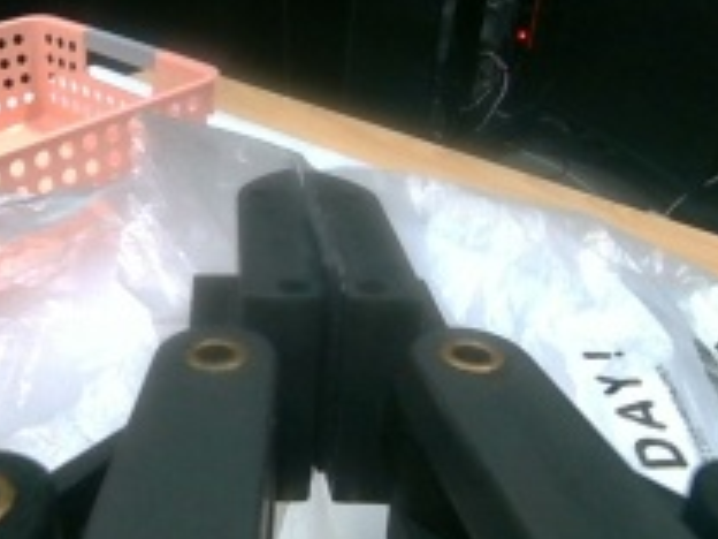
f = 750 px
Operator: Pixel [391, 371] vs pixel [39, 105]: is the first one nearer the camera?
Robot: Yep
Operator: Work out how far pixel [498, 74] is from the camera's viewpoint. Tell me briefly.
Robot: Depth: 6.4 feet.
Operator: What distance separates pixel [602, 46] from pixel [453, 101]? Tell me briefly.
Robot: About 1.2 feet, straight-line.
